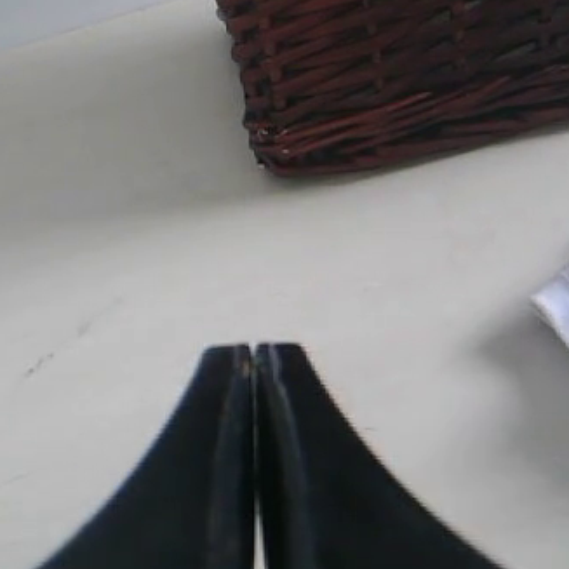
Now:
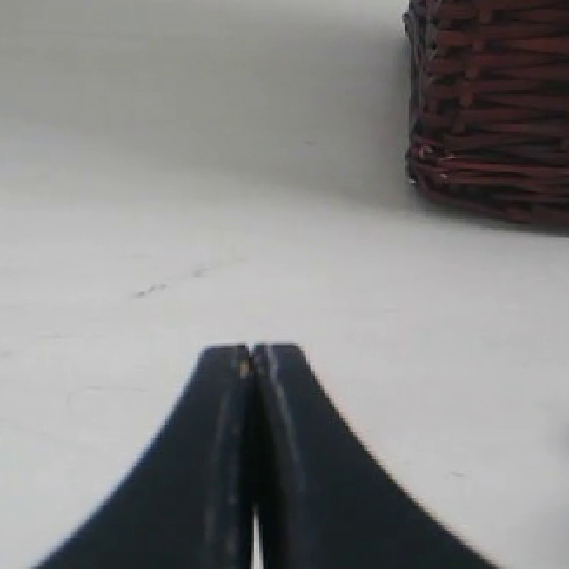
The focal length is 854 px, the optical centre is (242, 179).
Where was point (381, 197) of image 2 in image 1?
[239, 191]
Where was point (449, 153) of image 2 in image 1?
[282, 129]
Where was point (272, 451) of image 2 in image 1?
on the gripper
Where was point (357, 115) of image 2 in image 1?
[199, 120]
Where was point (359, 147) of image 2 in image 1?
[208, 150]
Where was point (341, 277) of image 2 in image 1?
[220, 281]
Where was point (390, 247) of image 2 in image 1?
[259, 236]
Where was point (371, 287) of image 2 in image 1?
[250, 281]
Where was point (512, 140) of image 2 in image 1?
[332, 96]
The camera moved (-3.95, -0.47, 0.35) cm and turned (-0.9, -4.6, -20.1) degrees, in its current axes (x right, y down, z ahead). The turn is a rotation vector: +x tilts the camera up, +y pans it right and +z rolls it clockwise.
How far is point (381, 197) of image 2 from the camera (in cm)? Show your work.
In image 1: (239, 191)
Lens distortion: small
Corrected for the turn = (239, 191) rotated by (0.9, 4.6, 20.1) degrees = (305, 188)
Disparity in x = 305 − 381 = -76 px
Pixels from centre = 305 − 242 = 63 px
Depth = (focal length × move right − pixels from centre × move ahead) ÷ disparity = (854 × (-3.95) − 63 × 0.35) ÷ (-76) = (-3373.3 − 22.05) ÷ (-76) = -3395.35 ÷ (-76) = 44.7 cm
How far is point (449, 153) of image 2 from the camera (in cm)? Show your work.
In image 1: (282, 129)
Lens distortion: small
Corrected for the turn = (282, 129) rotated by (0.9, 4.6, 20.1) degrees = (367, 144)
Disparity in x = 367 − 449 = -82 px
Pixels from centre = 367 − 242 = 125 px
Depth = (focal length × move right − pixels from centre × move ahead) ÷ disparity = (854 × (-3.95) − 125 × 0.35) ÷ (-82) = (-3373.3 − 43.75) ÷ (-82) = -3417.05 ÷ (-82) = 41.7 cm
